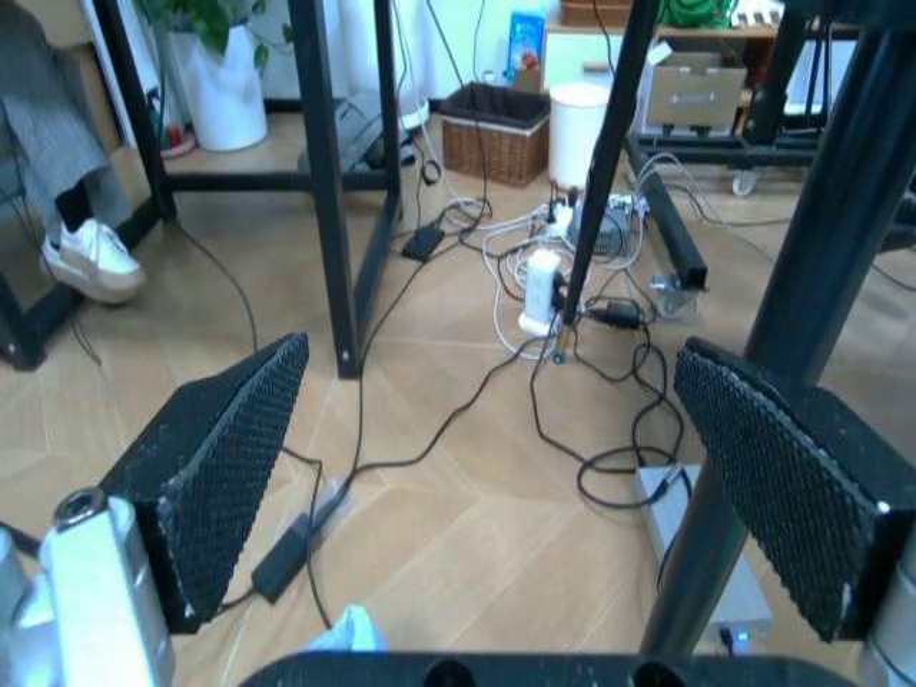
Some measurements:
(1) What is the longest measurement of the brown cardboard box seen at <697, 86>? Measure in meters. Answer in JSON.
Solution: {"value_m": 0.35}
